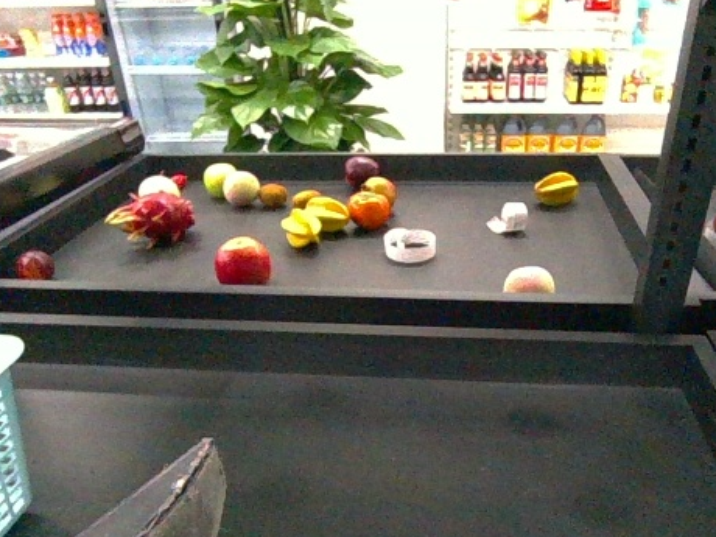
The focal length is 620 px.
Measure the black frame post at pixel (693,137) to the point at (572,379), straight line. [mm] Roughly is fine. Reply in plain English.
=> The distance of the black frame post at pixel (693,137) from the point at (572,379) is about 324 mm.
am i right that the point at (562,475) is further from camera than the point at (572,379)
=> No.
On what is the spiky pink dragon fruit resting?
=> On the black upper shelf
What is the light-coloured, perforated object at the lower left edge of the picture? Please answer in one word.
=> Basket
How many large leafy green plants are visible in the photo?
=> There is one large leafy green plant.
